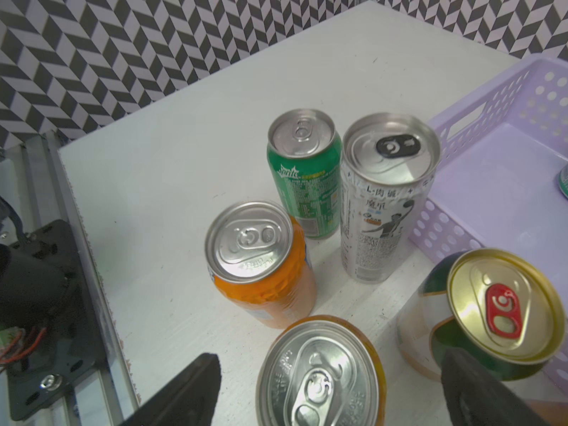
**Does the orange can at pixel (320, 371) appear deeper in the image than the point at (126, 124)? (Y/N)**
N

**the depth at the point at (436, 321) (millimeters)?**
Roughly 117 mm from the viewpoint.

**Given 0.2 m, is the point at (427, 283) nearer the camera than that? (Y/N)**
Y

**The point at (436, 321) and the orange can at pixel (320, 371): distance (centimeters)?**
About 6.8 cm, straight-line.

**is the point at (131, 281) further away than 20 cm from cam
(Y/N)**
Y

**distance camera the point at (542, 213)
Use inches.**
Its depth is about 9.1 in.

